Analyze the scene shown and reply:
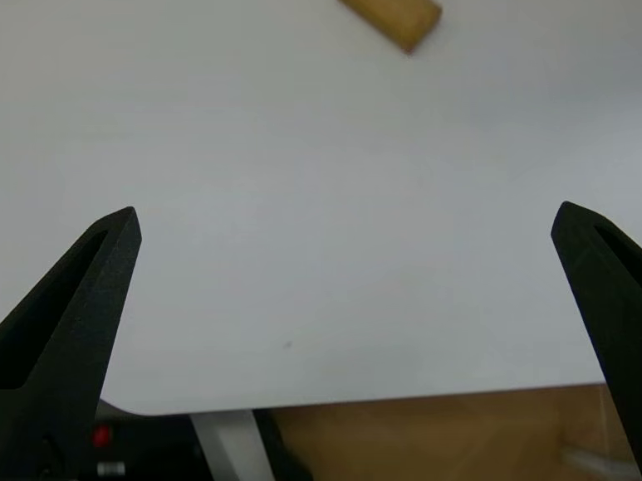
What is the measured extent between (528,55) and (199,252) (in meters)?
0.226

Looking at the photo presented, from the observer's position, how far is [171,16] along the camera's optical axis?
0.321 metres

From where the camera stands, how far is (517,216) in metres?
0.312

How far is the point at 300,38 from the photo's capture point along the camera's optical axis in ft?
1.054

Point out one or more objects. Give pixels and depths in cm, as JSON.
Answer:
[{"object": "solid rectangular block", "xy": [388, 1], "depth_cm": 31.2}]

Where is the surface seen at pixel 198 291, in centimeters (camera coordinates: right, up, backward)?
(-6.9, -2.9, -30.1)

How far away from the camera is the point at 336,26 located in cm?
32.3

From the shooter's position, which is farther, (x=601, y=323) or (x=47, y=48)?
(x=47, y=48)

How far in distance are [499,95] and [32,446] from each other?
12.15 inches

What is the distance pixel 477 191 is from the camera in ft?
1.026

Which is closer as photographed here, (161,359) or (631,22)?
(161,359)

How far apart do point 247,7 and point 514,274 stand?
0.729 feet

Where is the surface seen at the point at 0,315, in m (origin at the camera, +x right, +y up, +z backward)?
(-0.183, -0.043, -0.296)

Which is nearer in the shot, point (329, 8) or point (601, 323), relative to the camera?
point (601, 323)

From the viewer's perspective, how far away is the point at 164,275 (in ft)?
0.989

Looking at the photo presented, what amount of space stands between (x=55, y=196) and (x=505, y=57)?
27.7 centimetres

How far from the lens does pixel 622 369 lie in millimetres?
98

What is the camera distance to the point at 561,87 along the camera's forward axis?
0.322 m
